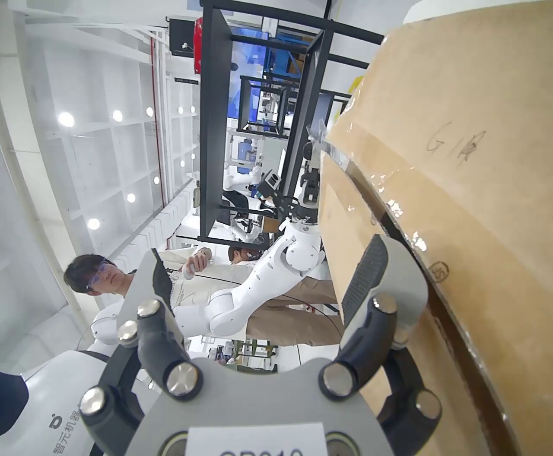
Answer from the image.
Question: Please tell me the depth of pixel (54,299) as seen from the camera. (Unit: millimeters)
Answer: 3607 millimeters

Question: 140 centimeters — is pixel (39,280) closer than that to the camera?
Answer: No

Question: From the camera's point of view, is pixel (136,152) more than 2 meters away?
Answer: Yes

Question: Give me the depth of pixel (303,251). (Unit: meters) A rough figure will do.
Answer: 0.48 meters

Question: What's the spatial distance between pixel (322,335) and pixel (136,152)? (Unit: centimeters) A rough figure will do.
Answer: 610 centimeters

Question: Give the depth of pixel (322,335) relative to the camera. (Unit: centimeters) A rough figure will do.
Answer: 95 centimeters

